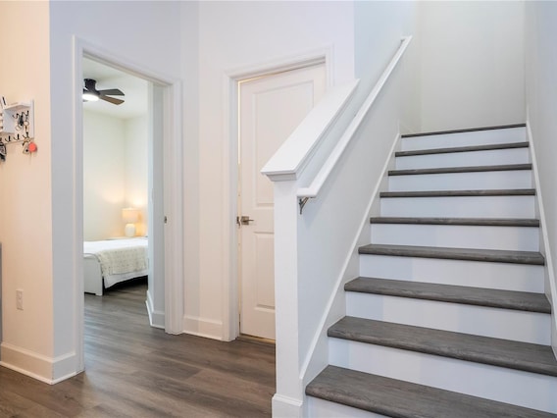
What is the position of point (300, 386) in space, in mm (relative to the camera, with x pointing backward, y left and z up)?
(-1648, -99, -783)

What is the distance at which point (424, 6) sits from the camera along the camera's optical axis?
14.9 feet

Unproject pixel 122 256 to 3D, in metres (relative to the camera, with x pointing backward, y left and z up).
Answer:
(-5.03, 2.07, -0.63)

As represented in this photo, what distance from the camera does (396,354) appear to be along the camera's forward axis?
67.0 inches

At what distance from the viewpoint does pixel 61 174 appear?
234 cm

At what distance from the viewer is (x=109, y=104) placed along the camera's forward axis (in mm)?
6328

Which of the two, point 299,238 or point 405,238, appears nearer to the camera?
point 299,238

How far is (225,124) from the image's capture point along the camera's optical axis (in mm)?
2974

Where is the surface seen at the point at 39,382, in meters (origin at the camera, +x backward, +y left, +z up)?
(-2.28, 1.43, -1.04)

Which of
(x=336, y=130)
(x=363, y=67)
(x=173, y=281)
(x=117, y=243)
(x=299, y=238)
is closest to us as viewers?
(x=299, y=238)

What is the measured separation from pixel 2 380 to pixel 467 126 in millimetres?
4778

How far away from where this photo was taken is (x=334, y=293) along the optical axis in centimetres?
196

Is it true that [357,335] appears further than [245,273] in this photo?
No

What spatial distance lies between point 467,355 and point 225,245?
6.20 feet

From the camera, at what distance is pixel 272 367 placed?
94.5 inches

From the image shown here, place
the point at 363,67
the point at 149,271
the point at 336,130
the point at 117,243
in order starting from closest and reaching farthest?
1. the point at 336,130
2. the point at 363,67
3. the point at 149,271
4. the point at 117,243

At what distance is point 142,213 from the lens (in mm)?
7137

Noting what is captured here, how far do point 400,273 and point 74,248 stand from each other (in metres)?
2.01

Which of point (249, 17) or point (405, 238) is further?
point (249, 17)

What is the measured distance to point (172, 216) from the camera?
316 cm

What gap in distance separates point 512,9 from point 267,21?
9.86 ft

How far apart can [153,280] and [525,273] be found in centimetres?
293

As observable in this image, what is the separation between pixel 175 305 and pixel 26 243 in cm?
118
